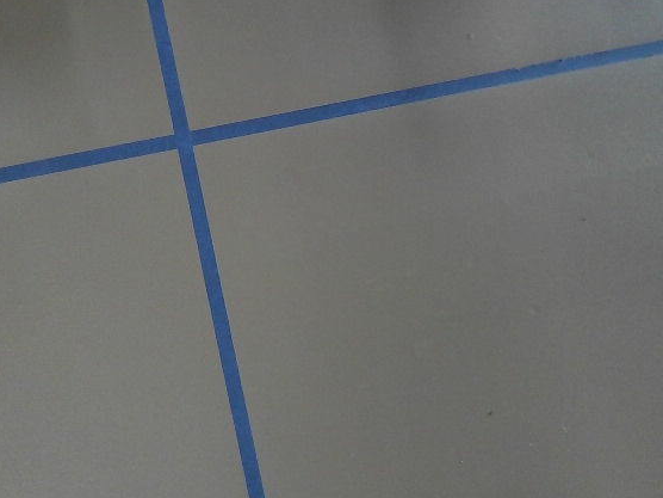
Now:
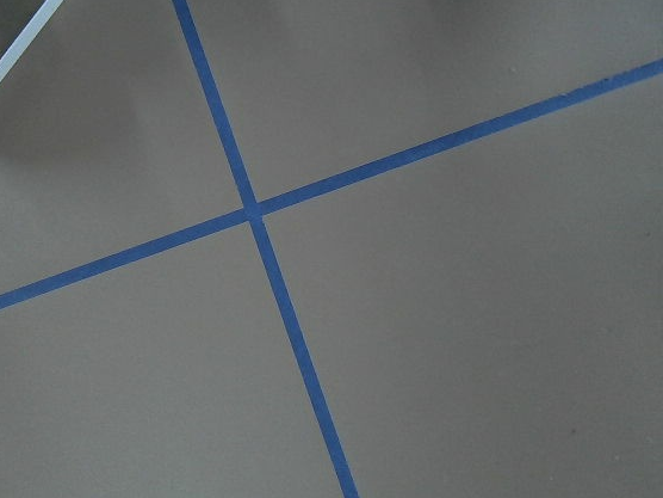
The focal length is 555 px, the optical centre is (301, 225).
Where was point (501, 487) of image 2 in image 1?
[410, 467]
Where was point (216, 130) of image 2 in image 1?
[155, 47]
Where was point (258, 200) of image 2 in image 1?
[191, 128]
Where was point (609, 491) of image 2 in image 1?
[519, 480]
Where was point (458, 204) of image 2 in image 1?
[401, 163]
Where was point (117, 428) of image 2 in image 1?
out of view
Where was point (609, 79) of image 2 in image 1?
[563, 61]
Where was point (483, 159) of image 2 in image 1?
[432, 120]
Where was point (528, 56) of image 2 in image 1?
[488, 25]
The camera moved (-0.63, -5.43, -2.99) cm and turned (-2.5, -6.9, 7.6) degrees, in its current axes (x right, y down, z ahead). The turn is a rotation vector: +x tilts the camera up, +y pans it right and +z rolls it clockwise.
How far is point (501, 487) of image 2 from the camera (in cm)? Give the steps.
Match in image 1: (410, 467)
Lens distortion: small
Corrected for the turn = (410, 467) rotated by (2.5, 6.9, -7.6) degrees = (509, 425)
Shift in y = 425 − 487 = -62 px
Pixels from centre = 425 − 225 = 200 px
Depth = (focal length × move down − pixels from centre × move ahead) / shift = (555 × (-5.43) − 200 × (-2.99)) / (-62) = (-3013.65 − (-598)) / (-62) = -2415.65 / (-62) = 39.0 cm
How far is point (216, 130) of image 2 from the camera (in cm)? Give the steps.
Match in image 1: (155, 47)
Lens distortion: small
Corrected for the turn = (155, 47) rotated by (2.5, 6.9, -7.6) degrees = (200, 41)
Shift in y = 41 − 130 = -89 px
Pixels from centre = 41 − 225 = -184 px
Depth = (focal length × move down − pixels from centre × move ahead) / shift = (555 × (-5.43) − (-184) × (-2.99)) / (-89) = (-3013.65 − 550.16) / (-89) = -3563.81 / (-89) = 40.0 cm
